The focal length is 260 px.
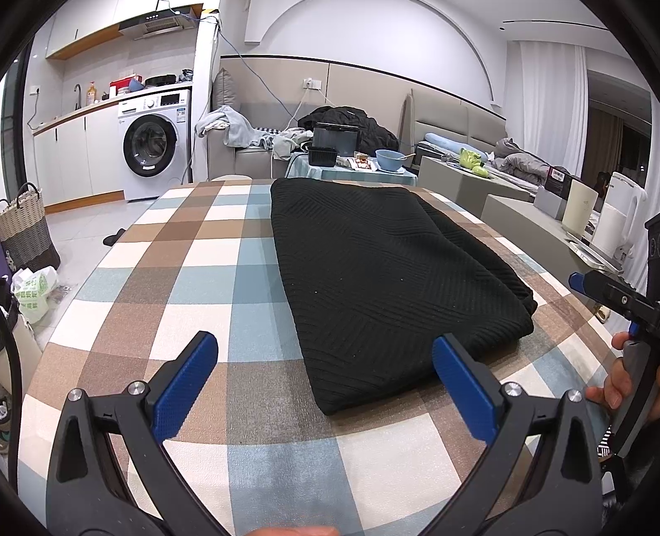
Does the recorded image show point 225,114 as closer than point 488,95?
Yes

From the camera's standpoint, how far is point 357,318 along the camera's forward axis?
239 mm

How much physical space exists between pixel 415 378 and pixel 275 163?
2067mm

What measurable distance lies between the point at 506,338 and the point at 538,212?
68.0cm

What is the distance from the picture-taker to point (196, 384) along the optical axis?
82 mm

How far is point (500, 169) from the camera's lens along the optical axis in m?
2.292

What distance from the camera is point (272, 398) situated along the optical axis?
0.567 ft

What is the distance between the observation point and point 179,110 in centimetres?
172.9

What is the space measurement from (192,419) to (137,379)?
0.212ft

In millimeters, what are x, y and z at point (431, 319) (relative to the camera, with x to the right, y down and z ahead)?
(103, 53, 240)

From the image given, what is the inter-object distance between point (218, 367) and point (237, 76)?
2.966 metres

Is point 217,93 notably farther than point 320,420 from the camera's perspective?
Yes

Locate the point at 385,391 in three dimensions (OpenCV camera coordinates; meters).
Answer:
(0.041, 0.091, 0.169)

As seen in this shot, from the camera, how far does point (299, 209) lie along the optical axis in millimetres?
398

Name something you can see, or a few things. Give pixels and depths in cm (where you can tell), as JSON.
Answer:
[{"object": "woven basket", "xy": [25, 231]}, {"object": "black knit garment", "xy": [381, 281], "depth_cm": 29.4}, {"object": "blue bowl", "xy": [390, 160], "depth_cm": 139.1}, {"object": "checked tablecloth", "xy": [173, 264], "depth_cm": 29.3}, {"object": "washing machine", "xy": [154, 143], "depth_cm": 178.2}]

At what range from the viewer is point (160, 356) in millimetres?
179

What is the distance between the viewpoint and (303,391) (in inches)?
7.17

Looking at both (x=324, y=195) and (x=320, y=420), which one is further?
(x=324, y=195)
